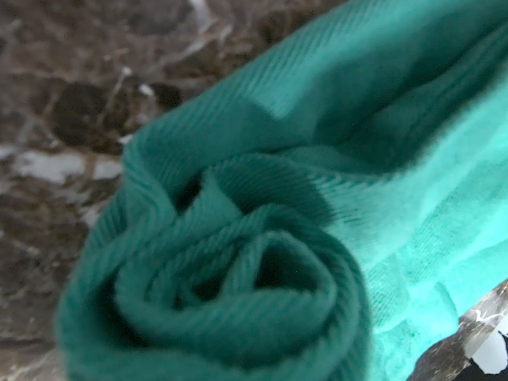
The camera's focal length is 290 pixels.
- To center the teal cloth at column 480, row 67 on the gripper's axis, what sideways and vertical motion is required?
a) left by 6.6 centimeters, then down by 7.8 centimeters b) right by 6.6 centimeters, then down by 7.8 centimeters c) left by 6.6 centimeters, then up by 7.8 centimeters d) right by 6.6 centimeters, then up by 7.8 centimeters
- d)
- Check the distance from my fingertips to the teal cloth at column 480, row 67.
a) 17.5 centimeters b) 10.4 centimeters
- b)
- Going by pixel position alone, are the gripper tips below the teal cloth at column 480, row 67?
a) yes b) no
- a)
